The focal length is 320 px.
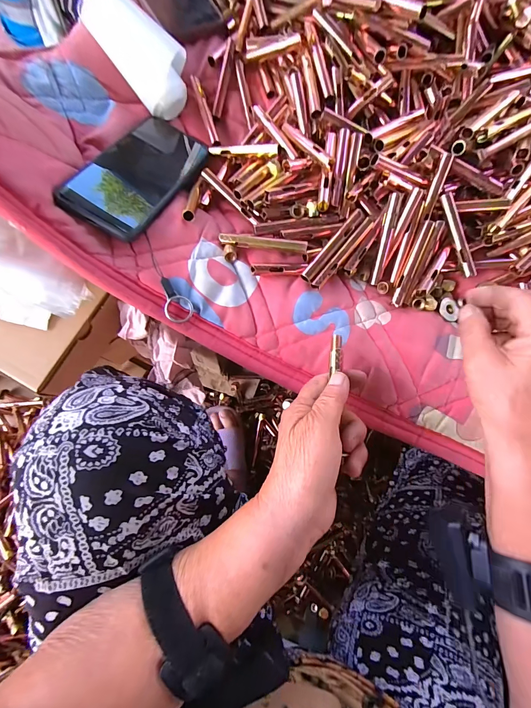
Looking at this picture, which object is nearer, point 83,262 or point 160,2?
point 83,262

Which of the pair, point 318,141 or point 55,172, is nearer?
point 55,172

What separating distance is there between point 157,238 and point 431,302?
0.269 metres

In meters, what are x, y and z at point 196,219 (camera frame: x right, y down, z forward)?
(-0.067, -0.131, 0.310)

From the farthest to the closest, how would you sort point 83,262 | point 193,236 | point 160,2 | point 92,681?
1. point 160,2
2. point 193,236
3. point 83,262
4. point 92,681

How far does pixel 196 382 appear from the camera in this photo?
42.8cm

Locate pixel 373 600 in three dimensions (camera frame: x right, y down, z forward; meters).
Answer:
(0.129, 0.293, 0.379)

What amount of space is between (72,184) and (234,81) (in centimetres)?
22.7

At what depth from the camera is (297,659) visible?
0.945 ft

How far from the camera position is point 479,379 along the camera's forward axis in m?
0.220

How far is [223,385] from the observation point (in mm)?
644

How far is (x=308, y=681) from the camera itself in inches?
10.56

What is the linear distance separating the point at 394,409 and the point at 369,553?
282 millimetres

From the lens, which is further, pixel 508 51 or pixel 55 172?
pixel 508 51

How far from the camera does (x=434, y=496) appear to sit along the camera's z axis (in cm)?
47.7

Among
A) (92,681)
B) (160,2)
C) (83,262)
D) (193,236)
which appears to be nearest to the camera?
(92,681)

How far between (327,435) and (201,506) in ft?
0.368

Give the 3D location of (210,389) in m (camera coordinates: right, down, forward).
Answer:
(-0.112, 0.072, 0.647)

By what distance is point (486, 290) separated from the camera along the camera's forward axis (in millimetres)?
243

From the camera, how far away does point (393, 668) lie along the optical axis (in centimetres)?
31.8

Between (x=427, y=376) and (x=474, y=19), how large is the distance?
1.286 ft

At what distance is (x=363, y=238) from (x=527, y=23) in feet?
1.188

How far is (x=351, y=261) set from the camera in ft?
0.997
